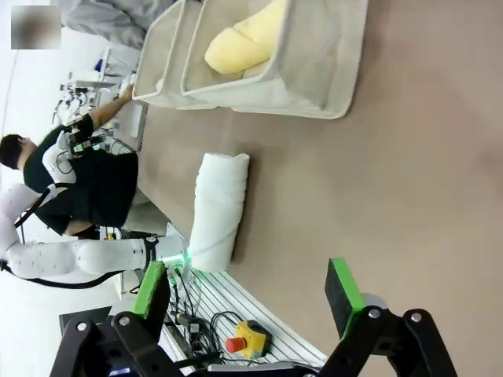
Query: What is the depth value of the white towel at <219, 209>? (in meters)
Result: 0.470 meters
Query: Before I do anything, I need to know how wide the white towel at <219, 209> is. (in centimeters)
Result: 8.3 centimeters
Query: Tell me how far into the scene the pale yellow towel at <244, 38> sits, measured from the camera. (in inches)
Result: 15.9 inches
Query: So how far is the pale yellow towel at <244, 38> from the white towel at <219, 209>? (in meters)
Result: 0.281 meters
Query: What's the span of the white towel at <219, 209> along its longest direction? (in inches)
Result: 8.1 inches
